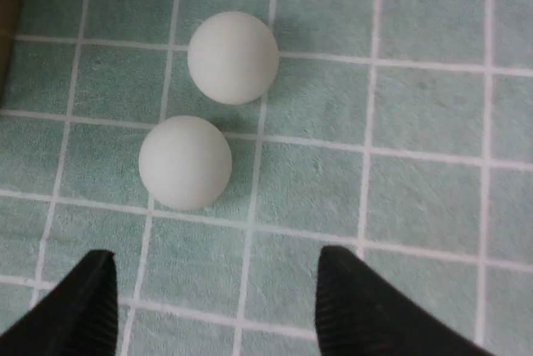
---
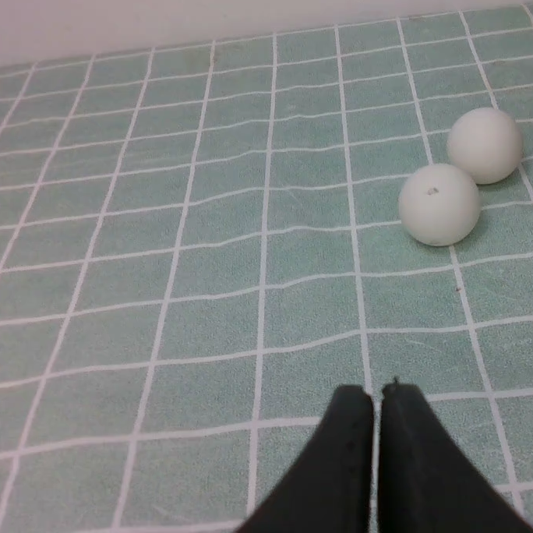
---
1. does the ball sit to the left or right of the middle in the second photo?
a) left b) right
b
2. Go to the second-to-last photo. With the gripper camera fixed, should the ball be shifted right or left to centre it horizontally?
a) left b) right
b
